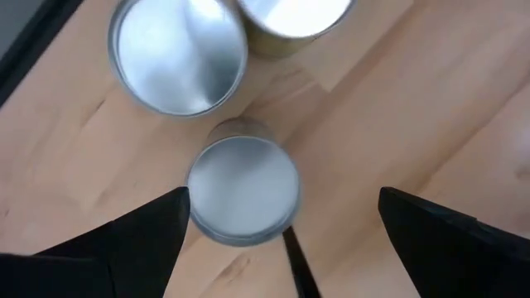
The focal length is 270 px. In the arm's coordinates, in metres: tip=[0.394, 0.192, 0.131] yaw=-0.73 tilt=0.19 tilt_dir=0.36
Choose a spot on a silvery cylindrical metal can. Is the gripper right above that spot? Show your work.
Silvery cylindrical metal can: at (243, 178)
Spot straight below the gripper: (276, 170)
Gap right in the image: about -0.018 m
Gap up in the image: about -0.004 m
Image right, in the arm's axes = (cos(yaw), sin(yaw)) = (cos(-0.73), sin(-0.73)) = (0.745, -0.667)
Image up, in the arm's axes = (-sin(yaw), cos(yaw)) = (0.667, 0.745)
Move = gap right * image right + gap up * image up = -0.018 * (0.745, -0.667) + (-0.004) * (0.667, 0.745) = (-0.016, 0.009) m
New position = tip + move = (0.394, 0.192) + (-0.016, 0.009) = (0.378, 0.201) m
Distance to move = sqrt((-0.016)^2 + 0.009^2) = 0.018 m
Lined up (within 0.02 m)? 0.018 < 0.02, so yes
